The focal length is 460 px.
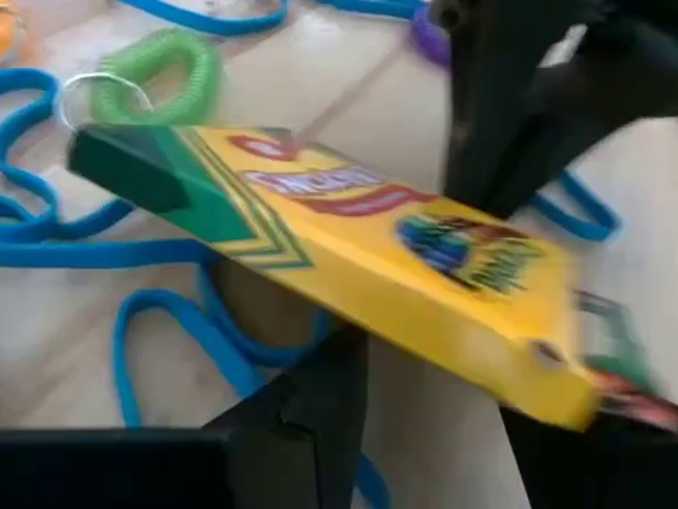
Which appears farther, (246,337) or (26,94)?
(26,94)

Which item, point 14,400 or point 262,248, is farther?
point 14,400

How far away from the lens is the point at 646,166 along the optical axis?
0.684ft

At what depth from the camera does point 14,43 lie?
154mm

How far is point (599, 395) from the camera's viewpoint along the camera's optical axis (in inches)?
2.43

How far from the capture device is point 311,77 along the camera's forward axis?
0.603 feet

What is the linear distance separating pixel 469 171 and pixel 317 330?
2.49 inches

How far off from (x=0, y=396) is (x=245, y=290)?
2.08 inches

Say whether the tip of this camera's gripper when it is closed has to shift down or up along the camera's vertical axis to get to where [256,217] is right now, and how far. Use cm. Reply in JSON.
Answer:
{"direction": "up", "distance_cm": 2.5}

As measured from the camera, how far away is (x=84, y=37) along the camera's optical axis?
0.164 m

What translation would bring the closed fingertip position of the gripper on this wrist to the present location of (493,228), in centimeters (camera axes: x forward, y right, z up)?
(0.4, 1.7, 2.6)

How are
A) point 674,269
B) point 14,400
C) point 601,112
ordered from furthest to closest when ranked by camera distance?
1. point 674,269
2. point 601,112
3. point 14,400

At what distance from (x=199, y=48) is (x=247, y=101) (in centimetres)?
2.6

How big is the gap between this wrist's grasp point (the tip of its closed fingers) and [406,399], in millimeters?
19

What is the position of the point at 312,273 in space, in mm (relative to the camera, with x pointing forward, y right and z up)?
(73, -4, -3)

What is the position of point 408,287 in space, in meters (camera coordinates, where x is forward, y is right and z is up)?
(0.068, 0.011, -0.005)

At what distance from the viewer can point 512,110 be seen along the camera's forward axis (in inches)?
4.72

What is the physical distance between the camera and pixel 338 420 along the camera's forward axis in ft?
0.232

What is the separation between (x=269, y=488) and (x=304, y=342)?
73 mm

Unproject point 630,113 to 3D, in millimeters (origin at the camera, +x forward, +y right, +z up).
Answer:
(115, 79, 38)

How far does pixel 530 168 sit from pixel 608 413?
0.087 m

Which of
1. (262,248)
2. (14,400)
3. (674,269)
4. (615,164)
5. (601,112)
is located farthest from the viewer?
(615,164)

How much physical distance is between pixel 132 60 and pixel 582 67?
5.48 inches

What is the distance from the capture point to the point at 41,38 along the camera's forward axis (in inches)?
6.24

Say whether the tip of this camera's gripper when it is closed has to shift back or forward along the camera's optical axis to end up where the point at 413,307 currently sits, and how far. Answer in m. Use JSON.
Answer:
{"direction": "back", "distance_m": 0.040}

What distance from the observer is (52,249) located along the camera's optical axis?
10.8 centimetres

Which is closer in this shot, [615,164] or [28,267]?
[28,267]
